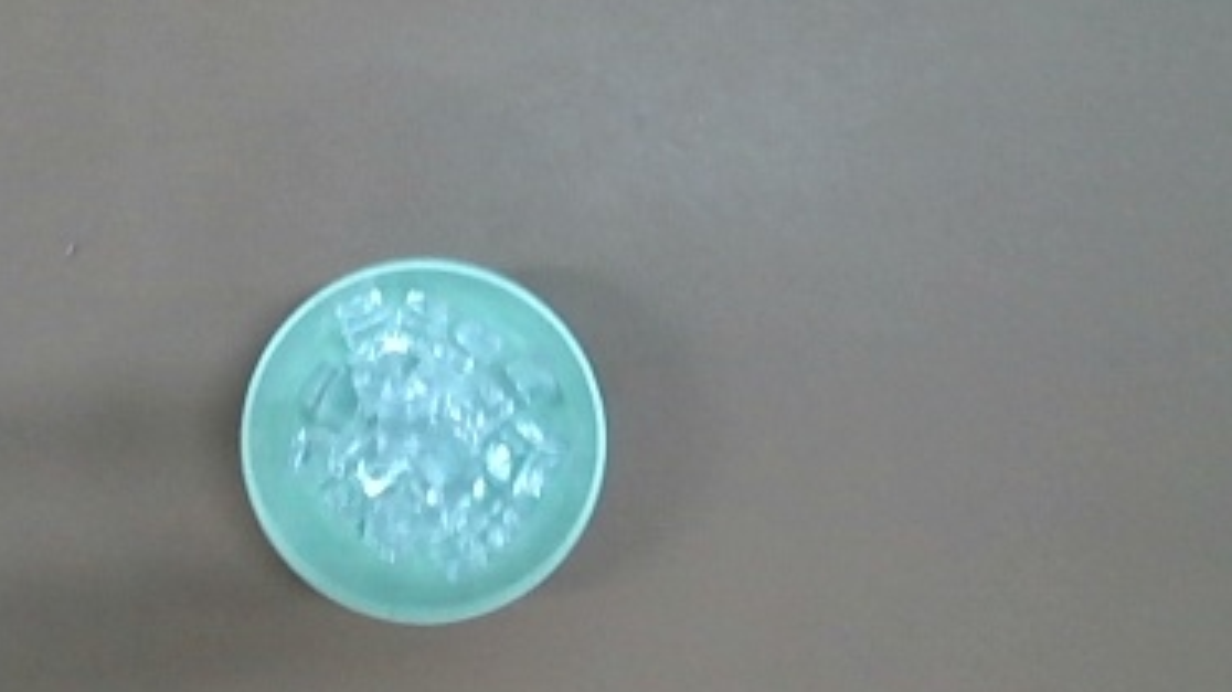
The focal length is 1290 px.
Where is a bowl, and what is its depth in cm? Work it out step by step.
Position in the image: (279, 461)
Edges: (240, 442), (607, 442)
Apparent size = 607 − 240 = 367 px
Actual size ≈ 13.7 cm
Depth = focal length × actual size / apparent size = 1290 × 13.7 / 367 = 48.2 cm
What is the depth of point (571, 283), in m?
0.516
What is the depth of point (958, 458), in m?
0.521
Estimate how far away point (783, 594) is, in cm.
52.7
